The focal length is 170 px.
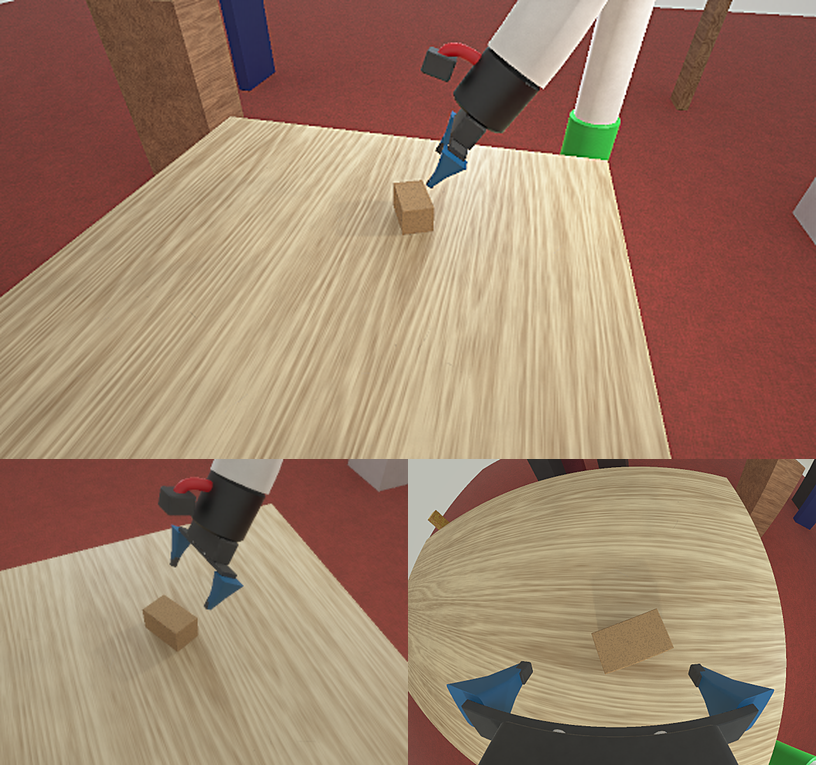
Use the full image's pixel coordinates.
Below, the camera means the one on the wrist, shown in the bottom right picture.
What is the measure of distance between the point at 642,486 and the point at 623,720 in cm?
39.5

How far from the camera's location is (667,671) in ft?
0.58

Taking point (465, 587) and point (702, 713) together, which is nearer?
point (702, 713)

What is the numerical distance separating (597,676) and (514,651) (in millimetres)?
124

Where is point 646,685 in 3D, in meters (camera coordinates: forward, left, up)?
(0.177, -0.038, -0.082)

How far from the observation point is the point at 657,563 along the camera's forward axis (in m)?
0.22

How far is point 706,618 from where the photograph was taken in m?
0.19

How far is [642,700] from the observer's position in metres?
0.17

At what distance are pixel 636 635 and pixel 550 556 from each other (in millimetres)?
188

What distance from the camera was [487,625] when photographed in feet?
0.76

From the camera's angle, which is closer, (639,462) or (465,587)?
(465,587)

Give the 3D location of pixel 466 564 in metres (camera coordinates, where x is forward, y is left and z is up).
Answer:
(0.296, 0.350, 0.114)

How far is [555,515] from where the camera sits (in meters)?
0.28

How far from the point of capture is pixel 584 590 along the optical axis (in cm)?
22.2

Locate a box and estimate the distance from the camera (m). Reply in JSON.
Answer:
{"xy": [632, 641], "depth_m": 0.155}

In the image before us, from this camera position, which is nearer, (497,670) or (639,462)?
(497,670)

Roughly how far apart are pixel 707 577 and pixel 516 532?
355 millimetres

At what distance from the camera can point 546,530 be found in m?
0.27
